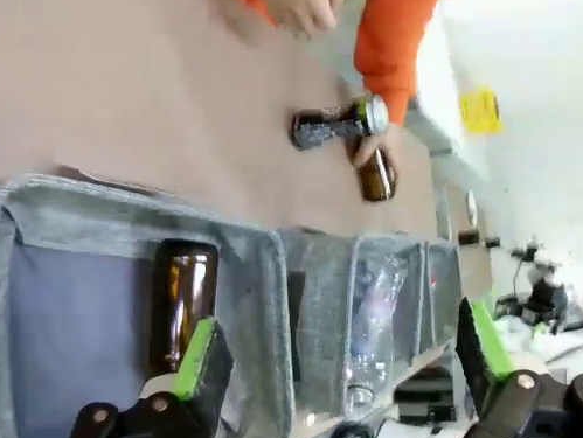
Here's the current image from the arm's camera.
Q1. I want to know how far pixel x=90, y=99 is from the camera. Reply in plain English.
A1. It's about 33.2 centimeters away.

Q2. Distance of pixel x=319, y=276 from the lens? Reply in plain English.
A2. 45.9 centimeters.

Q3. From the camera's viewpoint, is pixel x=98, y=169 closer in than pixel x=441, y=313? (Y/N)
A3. Y

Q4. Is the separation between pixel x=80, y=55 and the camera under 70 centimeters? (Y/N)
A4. Y

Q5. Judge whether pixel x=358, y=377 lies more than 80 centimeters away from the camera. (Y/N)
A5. N

